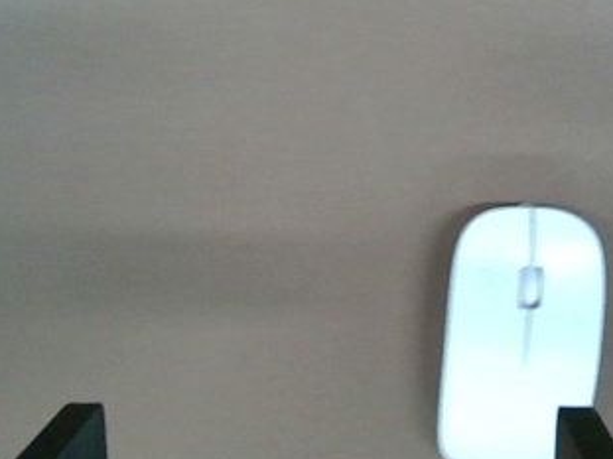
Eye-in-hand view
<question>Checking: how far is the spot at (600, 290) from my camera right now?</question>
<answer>27.0 centimeters</answer>
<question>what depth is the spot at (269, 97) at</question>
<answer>27.9 centimeters</answer>
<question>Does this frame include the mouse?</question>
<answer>yes</answer>
